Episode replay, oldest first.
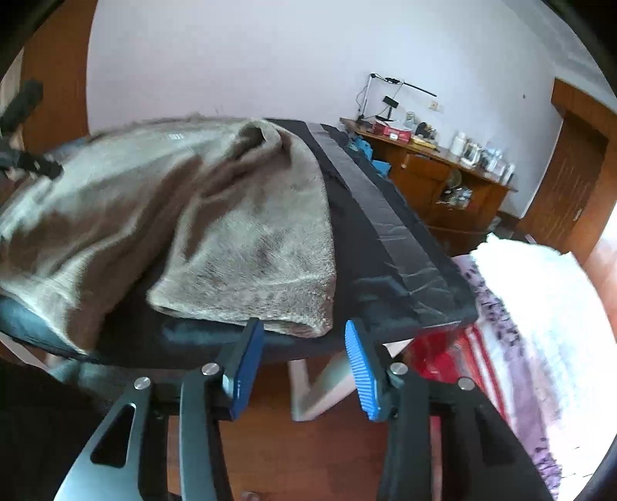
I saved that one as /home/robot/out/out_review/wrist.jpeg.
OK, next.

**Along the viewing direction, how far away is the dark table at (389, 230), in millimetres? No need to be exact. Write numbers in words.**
Two hundred forty-six millimetres.

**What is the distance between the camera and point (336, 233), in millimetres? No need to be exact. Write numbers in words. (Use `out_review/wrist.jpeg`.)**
Two hundred twenty-two millimetres.

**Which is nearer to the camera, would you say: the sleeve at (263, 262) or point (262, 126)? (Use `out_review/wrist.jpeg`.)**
The sleeve at (263, 262).

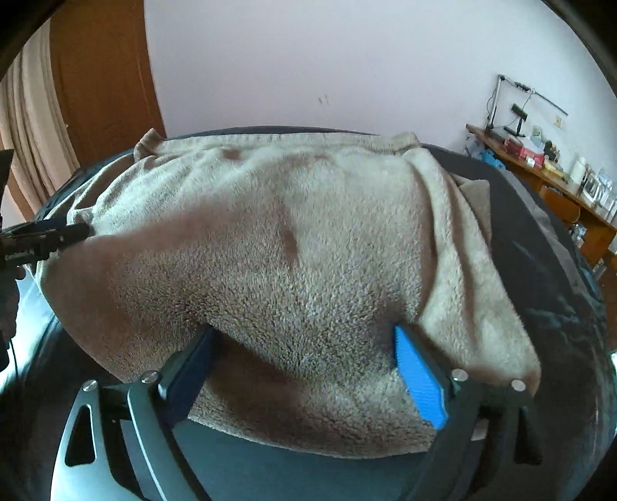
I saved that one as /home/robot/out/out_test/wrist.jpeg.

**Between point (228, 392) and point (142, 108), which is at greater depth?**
Point (142, 108).

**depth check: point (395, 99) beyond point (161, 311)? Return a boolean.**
True

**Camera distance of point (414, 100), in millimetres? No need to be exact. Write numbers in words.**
One thousand seventeen millimetres.

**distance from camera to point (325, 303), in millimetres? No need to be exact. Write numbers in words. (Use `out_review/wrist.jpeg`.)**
One hundred forty-three millimetres.

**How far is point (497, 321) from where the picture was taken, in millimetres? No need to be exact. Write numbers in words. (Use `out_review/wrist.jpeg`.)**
Four hundred fifty-four millimetres.

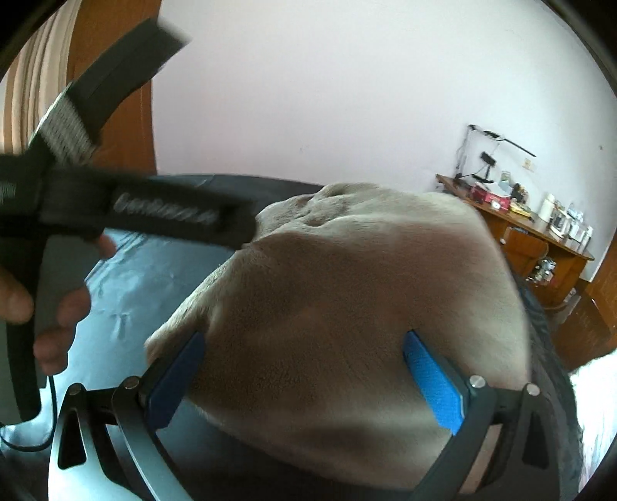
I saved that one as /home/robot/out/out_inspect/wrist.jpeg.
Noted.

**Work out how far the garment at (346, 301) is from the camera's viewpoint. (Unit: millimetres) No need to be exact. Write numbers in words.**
One hundred twenty-seven millimetres.

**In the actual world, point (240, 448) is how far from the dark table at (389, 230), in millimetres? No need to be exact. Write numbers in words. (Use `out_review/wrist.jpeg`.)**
Seven hundred eleven millimetres.

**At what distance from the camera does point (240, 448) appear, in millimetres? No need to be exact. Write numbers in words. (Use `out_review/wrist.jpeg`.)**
Five hundred twenty-three millimetres.

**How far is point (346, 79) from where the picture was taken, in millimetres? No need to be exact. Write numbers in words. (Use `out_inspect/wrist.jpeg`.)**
One thousand one hundred thirteen millimetres.

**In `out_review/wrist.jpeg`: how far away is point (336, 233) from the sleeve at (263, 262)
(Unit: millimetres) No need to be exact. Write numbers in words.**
Eighty-eight millimetres.

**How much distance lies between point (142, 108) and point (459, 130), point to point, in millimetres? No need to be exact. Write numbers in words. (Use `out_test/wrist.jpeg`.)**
Two thousand one hundred seventy-one millimetres.

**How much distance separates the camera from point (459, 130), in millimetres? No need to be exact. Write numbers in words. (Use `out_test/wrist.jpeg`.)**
One thousand fifty-nine millimetres.

